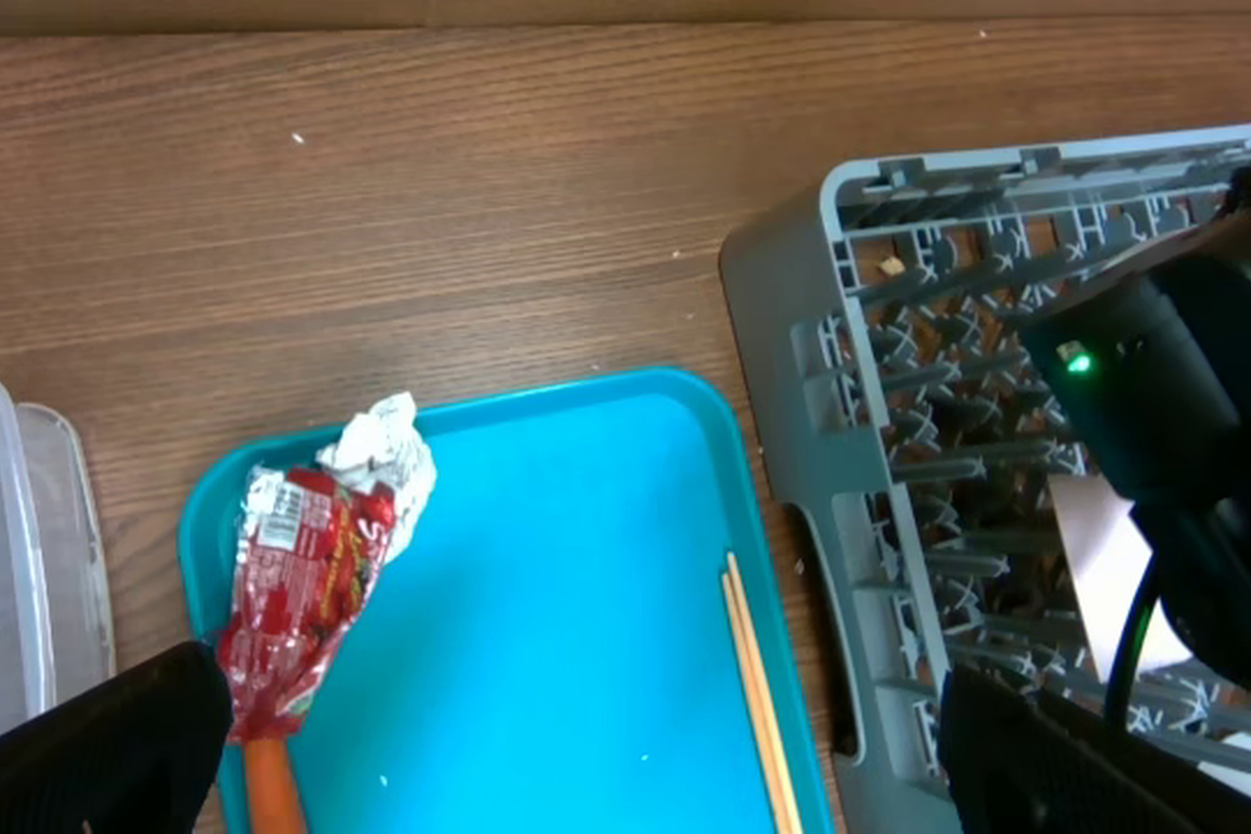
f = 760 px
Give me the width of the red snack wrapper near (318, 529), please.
0.057 metres.
